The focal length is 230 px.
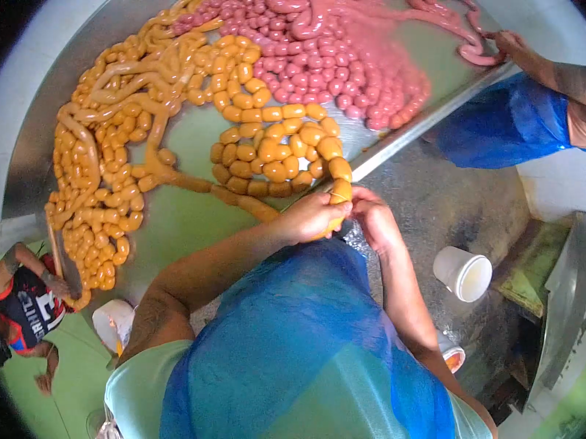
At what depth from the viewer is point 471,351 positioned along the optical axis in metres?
1.482

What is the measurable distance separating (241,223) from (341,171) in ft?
0.856

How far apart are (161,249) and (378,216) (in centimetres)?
56.5

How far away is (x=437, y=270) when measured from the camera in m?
1.307

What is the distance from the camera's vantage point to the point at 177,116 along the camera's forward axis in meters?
0.503

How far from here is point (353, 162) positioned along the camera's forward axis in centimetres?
52.8

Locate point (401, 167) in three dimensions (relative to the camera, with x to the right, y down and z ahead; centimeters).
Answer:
(68.5, -33.3, 128.2)

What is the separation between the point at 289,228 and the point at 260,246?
51 millimetres

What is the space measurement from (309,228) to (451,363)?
195.6cm

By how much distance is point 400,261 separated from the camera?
1.167 feet

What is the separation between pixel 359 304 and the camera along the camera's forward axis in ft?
0.962

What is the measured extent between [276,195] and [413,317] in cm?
37.5

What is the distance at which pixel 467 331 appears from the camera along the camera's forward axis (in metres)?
1.471

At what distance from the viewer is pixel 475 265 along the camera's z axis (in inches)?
40.02

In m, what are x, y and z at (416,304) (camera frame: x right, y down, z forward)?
(0.222, 0.155, 0.342)

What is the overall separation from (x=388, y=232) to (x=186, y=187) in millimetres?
465

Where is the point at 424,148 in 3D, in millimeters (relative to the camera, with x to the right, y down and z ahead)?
(852, -477, 1235)

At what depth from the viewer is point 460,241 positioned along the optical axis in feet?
4.498
